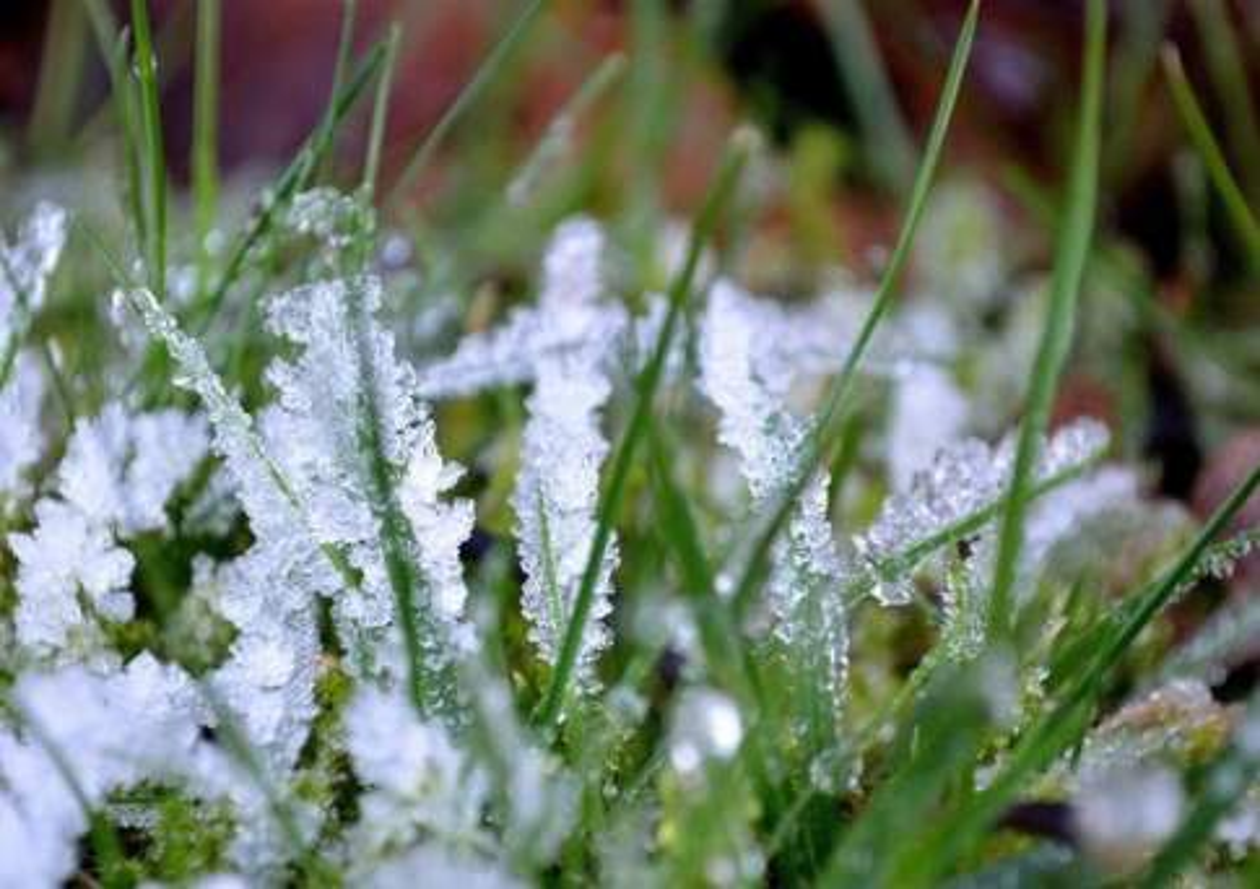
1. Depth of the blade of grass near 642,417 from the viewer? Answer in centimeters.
Around 16.1 cm
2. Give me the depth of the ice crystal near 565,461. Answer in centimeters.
Around 18.1 cm
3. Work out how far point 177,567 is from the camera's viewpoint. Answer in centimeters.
Around 19.6 cm
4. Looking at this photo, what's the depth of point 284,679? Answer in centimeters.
Around 16.9 cm
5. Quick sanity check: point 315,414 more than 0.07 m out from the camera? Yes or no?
Yes
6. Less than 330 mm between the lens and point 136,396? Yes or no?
Yes
